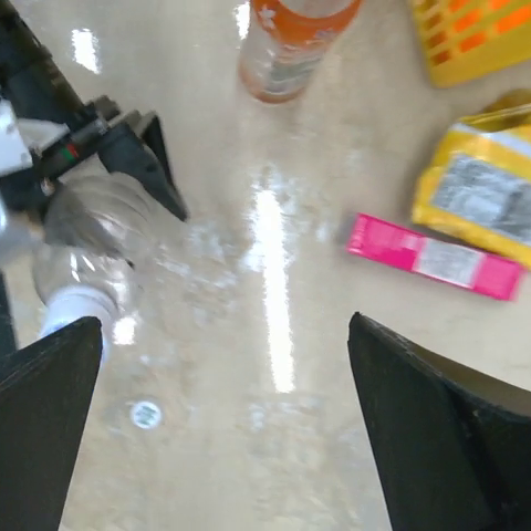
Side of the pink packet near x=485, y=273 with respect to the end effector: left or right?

right

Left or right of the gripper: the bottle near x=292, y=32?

right

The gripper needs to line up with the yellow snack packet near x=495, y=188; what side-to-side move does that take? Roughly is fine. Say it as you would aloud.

twenty-four centimetres right

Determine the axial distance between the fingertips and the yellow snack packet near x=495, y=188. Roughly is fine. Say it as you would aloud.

twenty-two centimetres

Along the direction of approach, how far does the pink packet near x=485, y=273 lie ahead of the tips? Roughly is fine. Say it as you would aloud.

seventeen centimetres

